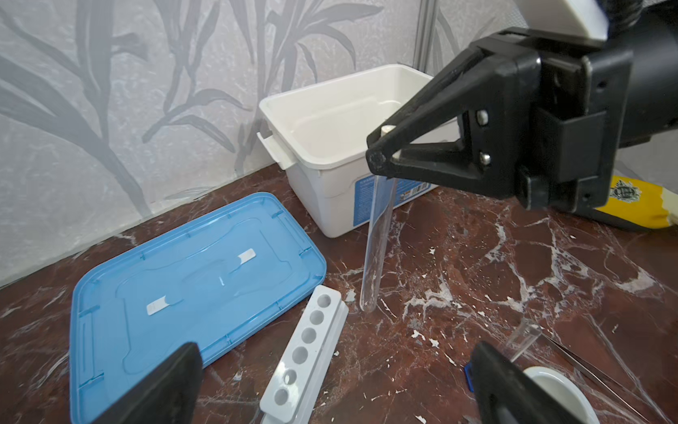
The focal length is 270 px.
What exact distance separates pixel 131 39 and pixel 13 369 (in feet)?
1.507

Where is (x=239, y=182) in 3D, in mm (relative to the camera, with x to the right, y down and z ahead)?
(-223, -63, 605)

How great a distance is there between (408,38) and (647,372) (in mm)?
802

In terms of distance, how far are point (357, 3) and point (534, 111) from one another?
65.4 centimetres

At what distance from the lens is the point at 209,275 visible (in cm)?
43.6

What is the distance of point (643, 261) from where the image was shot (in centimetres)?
43.4

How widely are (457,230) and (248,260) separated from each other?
366 millimetres

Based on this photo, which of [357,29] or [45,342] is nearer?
[45,342]

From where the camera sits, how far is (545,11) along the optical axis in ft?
0.384

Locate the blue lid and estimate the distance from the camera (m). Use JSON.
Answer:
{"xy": [184, 290], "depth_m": 0.419}

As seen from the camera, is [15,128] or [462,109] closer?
[462,109]

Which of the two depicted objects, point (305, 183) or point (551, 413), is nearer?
point (551, 413)

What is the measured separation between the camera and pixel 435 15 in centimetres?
74.2

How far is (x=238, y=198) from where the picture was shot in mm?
568

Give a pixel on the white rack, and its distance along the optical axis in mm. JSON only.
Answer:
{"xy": [311, 335], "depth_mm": 333}

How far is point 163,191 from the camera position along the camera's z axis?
1.850ft

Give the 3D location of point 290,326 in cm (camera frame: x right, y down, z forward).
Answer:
(-6.8, 14.8, 38.2)

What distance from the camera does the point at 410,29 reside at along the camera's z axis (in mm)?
765

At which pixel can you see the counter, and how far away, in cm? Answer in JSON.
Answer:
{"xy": [495, 264], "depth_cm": 43.8}

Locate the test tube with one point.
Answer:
(376, 246)

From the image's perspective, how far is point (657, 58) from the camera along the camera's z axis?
0.110 metres
